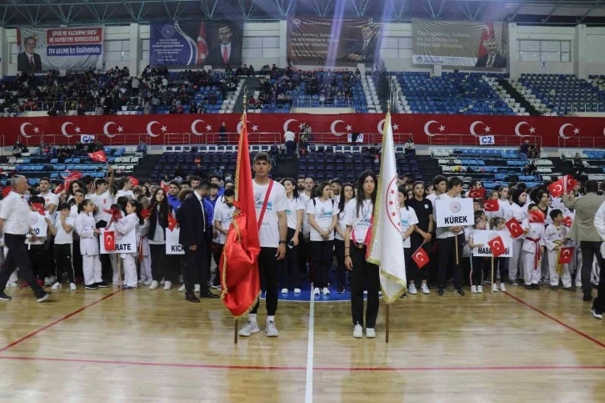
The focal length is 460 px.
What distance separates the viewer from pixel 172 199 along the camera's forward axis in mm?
7797

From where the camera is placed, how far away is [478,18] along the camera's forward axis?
1098 inches

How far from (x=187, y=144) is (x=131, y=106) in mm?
5923

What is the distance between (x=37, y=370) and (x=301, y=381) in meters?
2.27

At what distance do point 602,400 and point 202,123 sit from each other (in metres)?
18.9

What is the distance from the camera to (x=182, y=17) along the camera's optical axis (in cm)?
2828

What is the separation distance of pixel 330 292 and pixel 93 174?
13172mm

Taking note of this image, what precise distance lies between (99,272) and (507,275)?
7070mm

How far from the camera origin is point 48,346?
4598mm

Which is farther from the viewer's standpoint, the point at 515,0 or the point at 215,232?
the point at 515,0

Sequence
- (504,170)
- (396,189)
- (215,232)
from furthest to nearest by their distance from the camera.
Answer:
1. (504,170)
2. (215,232)
3. (396,189)

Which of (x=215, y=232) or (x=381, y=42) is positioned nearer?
(x=215, y=232)

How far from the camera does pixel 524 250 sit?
765 centimetres

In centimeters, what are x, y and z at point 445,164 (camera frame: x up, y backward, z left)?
(146, -1847, -569)

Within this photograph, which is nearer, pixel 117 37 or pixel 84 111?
pixel 84 111

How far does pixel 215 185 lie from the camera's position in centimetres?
786

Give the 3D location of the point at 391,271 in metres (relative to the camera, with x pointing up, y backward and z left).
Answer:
(-0.73, -4.82, -0.92)

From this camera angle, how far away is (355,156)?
695 inches

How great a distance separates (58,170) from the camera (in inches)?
710

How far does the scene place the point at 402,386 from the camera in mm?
3672

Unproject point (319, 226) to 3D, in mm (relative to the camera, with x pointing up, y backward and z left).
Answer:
(-378, -7016, -259)

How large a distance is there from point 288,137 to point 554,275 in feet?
41.0

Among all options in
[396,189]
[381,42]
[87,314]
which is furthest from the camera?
[381,42]
